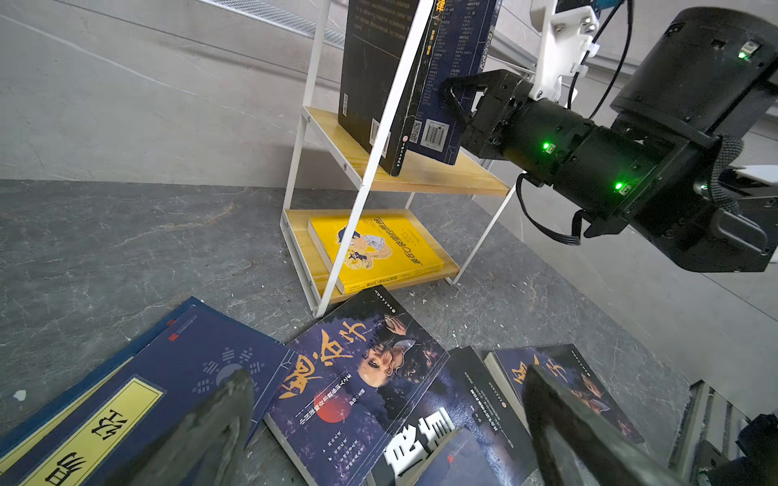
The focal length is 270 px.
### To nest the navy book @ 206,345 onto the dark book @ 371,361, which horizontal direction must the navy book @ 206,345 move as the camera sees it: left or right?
right

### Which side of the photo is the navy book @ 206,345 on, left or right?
left

